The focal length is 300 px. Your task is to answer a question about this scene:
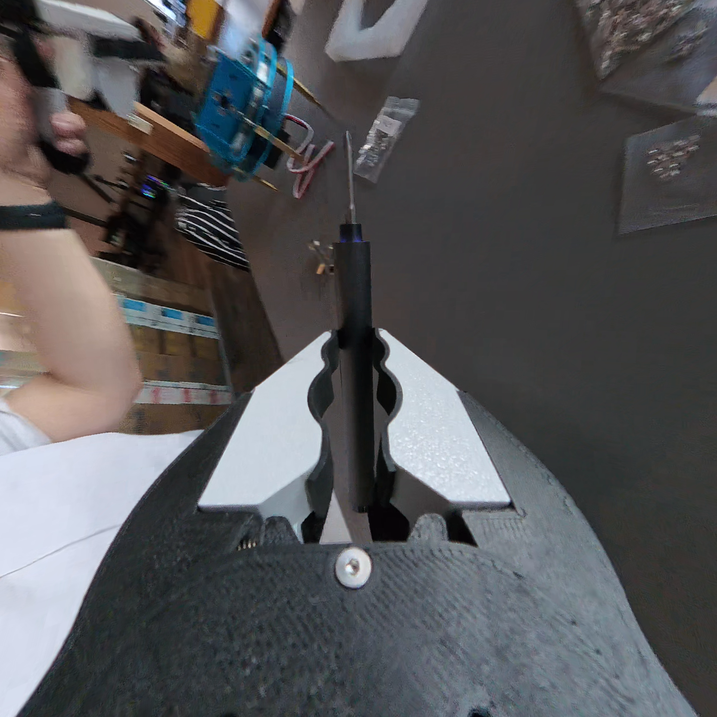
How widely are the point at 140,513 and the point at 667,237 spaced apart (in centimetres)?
18.6

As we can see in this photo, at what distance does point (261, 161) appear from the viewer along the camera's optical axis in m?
0.294

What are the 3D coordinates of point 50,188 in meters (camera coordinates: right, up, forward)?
(-5.036, 2.776, 4.920)

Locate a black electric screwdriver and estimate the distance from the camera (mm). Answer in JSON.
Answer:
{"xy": [353, 322], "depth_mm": 138}

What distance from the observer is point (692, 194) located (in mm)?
109

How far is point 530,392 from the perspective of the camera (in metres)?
0.138

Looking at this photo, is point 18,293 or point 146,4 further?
point 146,4

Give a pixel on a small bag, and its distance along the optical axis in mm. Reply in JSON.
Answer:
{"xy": [384, 136], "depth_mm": 237}

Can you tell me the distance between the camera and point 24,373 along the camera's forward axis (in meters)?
1.969

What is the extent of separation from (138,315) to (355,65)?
3.527 m

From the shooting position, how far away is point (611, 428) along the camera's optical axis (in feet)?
0.382

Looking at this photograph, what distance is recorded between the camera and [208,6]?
2.615m

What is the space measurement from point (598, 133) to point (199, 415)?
9.599 ft

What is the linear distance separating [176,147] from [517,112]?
3.629 m

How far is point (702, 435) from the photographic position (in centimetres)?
10.0

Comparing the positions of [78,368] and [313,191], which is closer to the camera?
[313,191]

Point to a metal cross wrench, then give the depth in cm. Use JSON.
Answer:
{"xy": [321, 269], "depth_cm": 26.6}

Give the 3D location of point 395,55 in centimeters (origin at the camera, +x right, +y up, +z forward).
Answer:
(3.0, 24.5, 24.3)

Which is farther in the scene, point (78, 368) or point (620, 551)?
point (78, 368)

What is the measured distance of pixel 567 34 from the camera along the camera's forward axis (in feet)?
0.492
